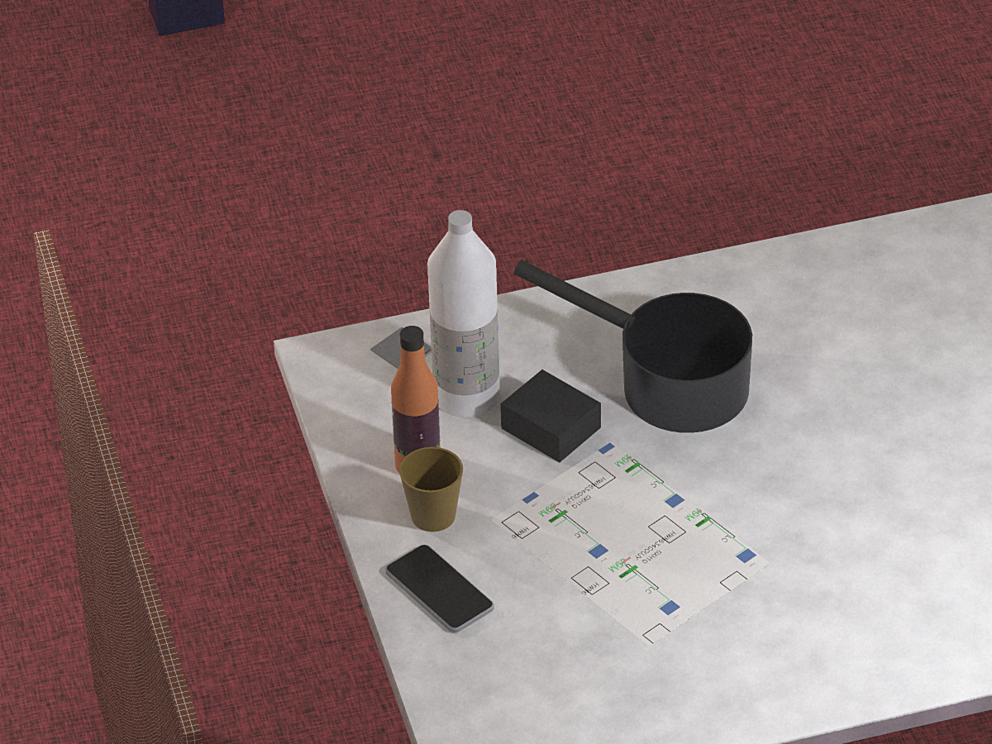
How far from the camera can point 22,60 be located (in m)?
6.95

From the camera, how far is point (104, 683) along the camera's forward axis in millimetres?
5718

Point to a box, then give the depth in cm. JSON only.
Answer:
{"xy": [550, 416], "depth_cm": 536.9}

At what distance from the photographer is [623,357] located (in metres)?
5.41

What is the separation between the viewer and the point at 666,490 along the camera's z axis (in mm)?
5333

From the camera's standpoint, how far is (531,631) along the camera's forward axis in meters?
5.16

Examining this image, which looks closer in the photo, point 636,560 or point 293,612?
point 636,560

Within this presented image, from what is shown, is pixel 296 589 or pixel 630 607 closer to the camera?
pixel 630 607

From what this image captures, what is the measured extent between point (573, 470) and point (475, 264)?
1.005 ft

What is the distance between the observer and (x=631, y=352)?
547.3cm

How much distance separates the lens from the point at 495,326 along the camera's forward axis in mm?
5365

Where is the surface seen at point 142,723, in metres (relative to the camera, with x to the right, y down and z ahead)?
(-0.446, 0.444, 5.229)

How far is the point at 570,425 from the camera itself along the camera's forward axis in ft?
17.57

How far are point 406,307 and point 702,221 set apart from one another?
1.666 feet

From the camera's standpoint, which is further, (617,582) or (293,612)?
(293,612)

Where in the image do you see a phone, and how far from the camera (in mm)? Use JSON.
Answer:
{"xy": [439, 588], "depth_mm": 5207}

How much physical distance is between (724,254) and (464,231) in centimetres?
53.8

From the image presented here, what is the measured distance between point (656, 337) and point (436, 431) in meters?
0.36

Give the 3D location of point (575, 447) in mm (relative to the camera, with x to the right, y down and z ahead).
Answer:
(104, 98, 5388)
